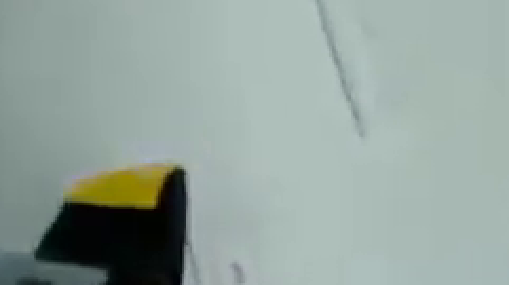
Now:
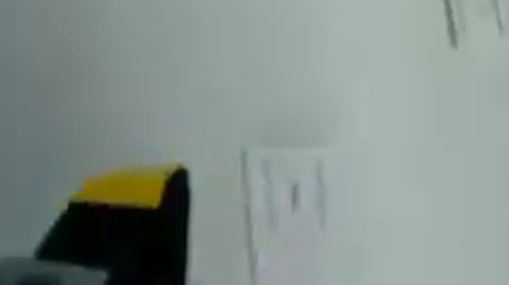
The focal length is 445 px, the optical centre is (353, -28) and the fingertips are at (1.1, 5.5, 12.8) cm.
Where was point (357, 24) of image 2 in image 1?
[270, 124]
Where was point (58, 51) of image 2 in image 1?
[7, 154]
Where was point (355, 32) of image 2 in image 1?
[269, 131]
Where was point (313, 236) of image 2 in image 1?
out of view
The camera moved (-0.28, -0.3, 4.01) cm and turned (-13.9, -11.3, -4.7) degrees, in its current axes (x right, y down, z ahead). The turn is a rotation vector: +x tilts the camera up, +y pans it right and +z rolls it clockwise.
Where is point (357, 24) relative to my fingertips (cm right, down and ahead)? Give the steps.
Same point in image 1: (270, 124)
Lens distortion: too large to triangulate
Estimated depth ≈ 22.0 cm
Right of the camera = (x - centre x) · depth / focal length = (357 - 353) · 22.0 / 445 = 0.2 cm
Down from the camera = (y - centre y) · depth / focal length = (24 - (-28)) · 22.0 / 445 = 2.6 cm
From the fingertips = (right, down, depth) - fingertips = (0.2, 2.6, 22.0) - (1.1, 5.5, 12.8) = (-0.9, -2.9, 9.2) cm
Is that point where the fingertips would close? no
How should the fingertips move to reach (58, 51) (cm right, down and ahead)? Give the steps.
Same point in image 1: (7, 154)
Lens distortion: too large to triangulate
Estimated depth ≈ 17.1 cm
Right of the camera ≈ -13.7 cm
Down from the camera ≈ 3.7 cm
From the fingertips = (right, down, depth) - fingertips = (-13.7, 3.7, 17.1) - (1.1, 5.5, 12.8) = (-14.8, -1.8, 4.3) cm
Is that point where the fingertips would close? no
